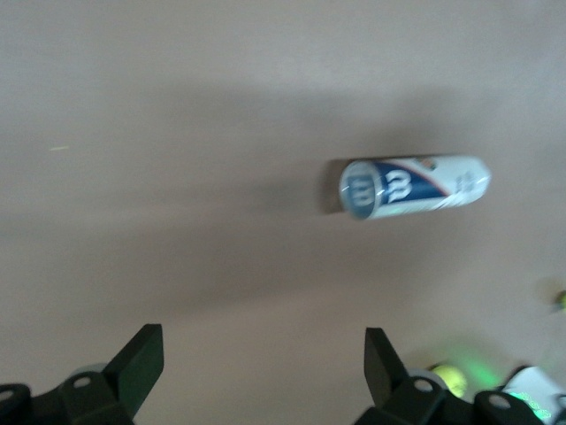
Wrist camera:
Q: how far are the fingertips from the can?
(A) 30.6 cm
(B) 55.3 cm
(C) 99.8 cm
A
